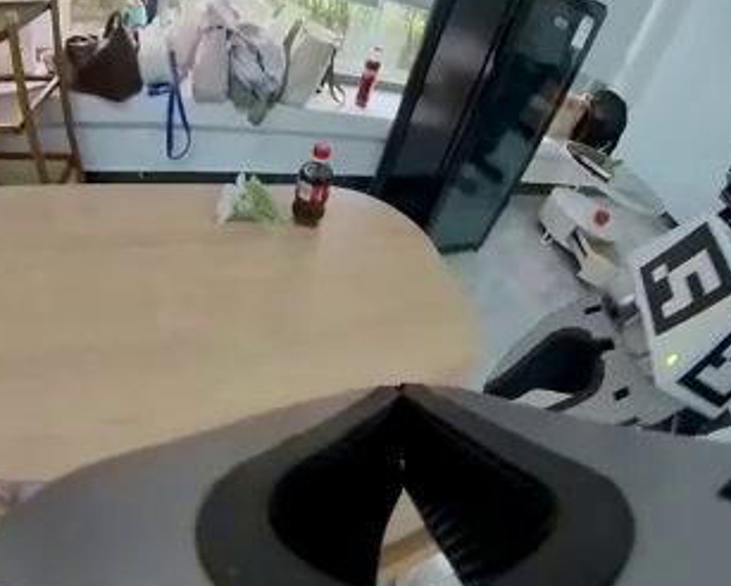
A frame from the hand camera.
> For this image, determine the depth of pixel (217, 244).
Approx. 581 mm
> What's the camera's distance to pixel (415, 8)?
Approx. 1121 mm
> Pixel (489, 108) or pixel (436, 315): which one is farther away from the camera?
Pixel (489, 108)
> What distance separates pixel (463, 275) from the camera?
Approx. 1407 mm
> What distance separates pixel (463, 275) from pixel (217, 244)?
Approx. 1041 mm
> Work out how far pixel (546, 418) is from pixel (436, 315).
Approx. 527 mm
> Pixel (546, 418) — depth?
Approx. 91 mm
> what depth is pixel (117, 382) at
Approx. 402 mm
